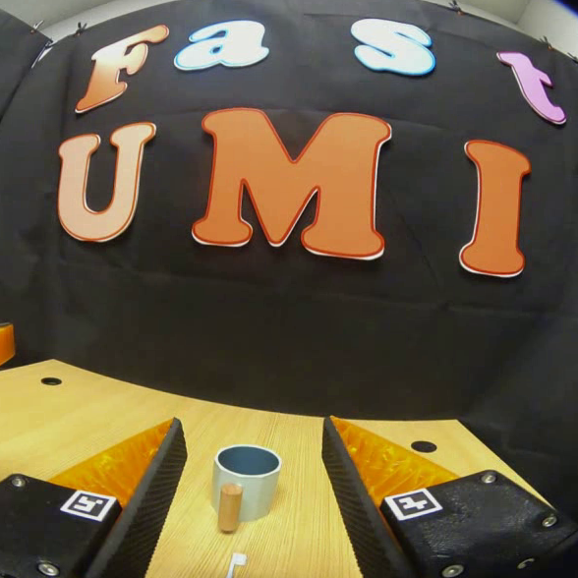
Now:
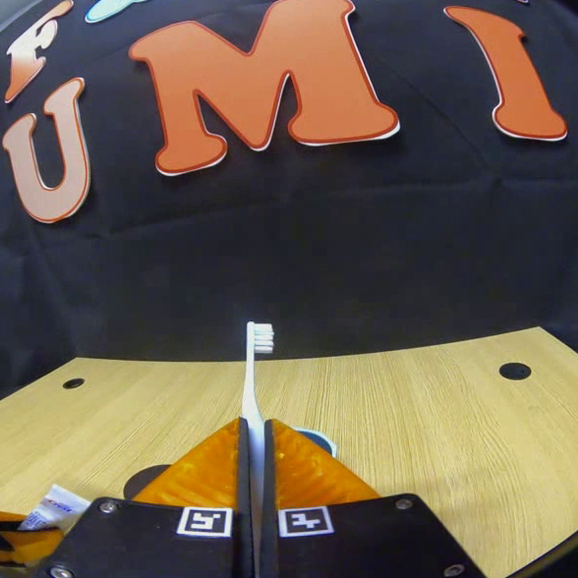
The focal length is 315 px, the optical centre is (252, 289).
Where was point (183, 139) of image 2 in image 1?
[220, 216]
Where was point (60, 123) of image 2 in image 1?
[122, 158]
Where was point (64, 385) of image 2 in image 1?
[42, 380]
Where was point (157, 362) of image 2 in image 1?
[129, 384]
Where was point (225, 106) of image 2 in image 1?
[261, 201]
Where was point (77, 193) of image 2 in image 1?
[115, 226]
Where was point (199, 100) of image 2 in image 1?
[243, 189]
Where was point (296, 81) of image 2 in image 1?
[320, 196]
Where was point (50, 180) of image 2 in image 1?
[94, 204]
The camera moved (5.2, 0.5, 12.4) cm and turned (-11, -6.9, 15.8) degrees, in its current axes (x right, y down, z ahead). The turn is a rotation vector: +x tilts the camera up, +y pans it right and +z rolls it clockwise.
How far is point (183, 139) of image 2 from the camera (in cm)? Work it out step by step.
In image 1: (220, 216)
Lens distortion: too large to triangulate
Depth ≈ 39.2 cm
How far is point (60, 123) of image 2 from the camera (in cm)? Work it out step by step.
In image 1: (122, 158)
Lens distortion: too large to triangulate
Depth ≈ 41.4 cm
